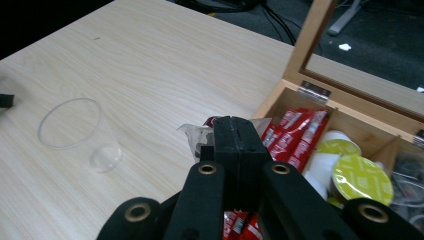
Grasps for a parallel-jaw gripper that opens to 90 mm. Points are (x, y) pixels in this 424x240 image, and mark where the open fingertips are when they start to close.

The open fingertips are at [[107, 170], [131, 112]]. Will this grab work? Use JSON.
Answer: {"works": false, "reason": "slips"}

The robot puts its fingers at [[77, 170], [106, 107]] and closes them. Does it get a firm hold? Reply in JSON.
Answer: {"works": true}

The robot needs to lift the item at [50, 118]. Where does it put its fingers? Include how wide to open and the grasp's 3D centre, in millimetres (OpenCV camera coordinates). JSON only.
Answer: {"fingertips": [[50, 161], [113, 112]], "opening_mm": 90, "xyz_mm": [-159, 19, 270]}

